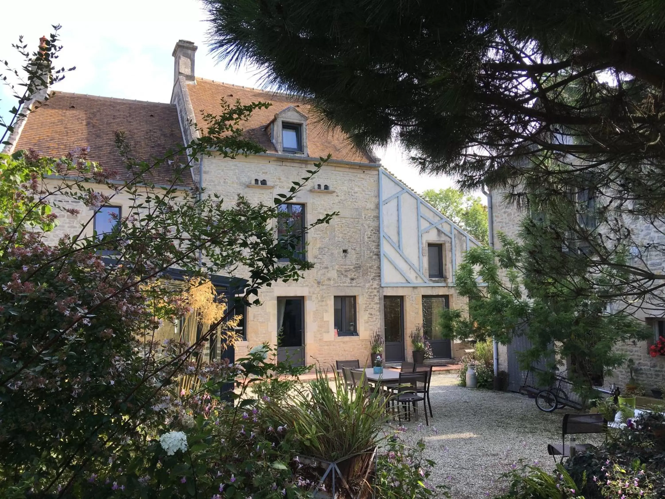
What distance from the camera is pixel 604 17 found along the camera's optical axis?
225 cm

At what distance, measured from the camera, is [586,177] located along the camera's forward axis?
4.48 metres

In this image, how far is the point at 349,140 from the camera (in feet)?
12.8

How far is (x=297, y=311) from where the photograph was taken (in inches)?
577

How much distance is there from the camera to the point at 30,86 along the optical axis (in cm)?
208

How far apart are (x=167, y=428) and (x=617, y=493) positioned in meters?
2.65

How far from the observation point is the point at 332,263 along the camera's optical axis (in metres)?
14.7

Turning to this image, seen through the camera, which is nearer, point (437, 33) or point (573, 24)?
point (573, 24)

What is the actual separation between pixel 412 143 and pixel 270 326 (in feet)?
34.5

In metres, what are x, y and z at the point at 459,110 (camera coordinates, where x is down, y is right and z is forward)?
(-0.78, 0.71, 2.94)

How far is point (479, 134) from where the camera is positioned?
3879 mm

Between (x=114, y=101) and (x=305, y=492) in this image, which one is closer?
(x=305, y=492)

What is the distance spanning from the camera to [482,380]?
12062 millimetres

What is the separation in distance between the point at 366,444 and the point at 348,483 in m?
0.26

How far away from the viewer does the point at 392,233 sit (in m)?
15.8

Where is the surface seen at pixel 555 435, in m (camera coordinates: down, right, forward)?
(2.63, 3.16, 7.38)

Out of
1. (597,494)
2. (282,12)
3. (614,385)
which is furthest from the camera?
(614,385)

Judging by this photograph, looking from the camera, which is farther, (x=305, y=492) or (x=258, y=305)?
(x=305, y=492)

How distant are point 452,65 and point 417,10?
384 millimetres

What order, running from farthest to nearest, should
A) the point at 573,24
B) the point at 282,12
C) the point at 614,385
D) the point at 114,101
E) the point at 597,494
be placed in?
the point at 114,101
the point at 614,385
the point at 597,494
the point at 282,12
the point at 573,24

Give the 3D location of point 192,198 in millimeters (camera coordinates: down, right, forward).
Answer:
(-309, -855, 3176)

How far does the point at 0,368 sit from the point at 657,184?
14.5 feet

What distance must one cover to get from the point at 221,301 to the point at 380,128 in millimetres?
4062
